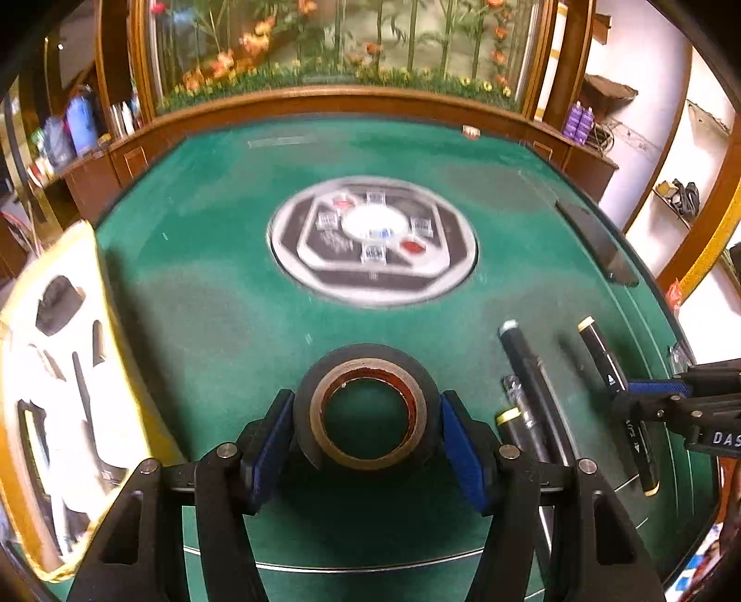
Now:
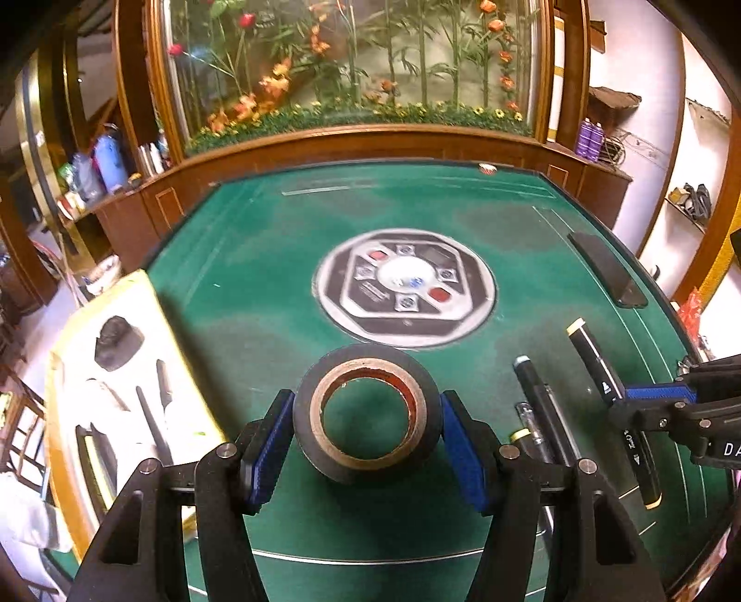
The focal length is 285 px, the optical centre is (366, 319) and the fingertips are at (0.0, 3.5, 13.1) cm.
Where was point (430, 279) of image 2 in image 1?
[402, 231]
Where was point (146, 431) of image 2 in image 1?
[79, 404]
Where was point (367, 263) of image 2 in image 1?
[331, 211]
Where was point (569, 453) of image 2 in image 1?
[563, 439]
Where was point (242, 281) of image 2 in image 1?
[192, 230]
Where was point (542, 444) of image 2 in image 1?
[533, 428]
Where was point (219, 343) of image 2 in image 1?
[159, 299]
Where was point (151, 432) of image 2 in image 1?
[83, 404]
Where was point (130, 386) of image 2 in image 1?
[68, 352]
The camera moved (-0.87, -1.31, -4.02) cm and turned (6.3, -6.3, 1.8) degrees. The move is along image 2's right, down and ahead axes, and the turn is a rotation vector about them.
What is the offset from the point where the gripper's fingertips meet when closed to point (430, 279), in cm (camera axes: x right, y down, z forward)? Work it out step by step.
Same point in image 1: (402, 231)
Lens distortion: too large to triangulate
Depth ≈ 29.3 cm
Right of the camera ≈ 6.8 cm
Down from the camera ≈ -4.2 cm
Offset = (right, down, depth) - fingertips = (6.8, -4.2, 29.3) - (0.0, 3.5, 13.1) = (6.8, -7.7, 16.2) cm
Is that point where the fingertips would close? no
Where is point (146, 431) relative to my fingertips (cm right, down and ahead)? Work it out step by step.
Same point in image 1: (79, 404)
Lens distortion: too large to triangulate
Depth ≈ 17.6 cm
Right of the camera ≈ -18.8 cm
Down from the camera ≈ 9.6 cm
Offset = (right, down, depth) - fingertips = (-18.8, 9.6, 17.6) - (0.0, 3.5, 13.1) = (-18.8, 6.1, 4.5) cm
Is that point where the fingertips would close? no
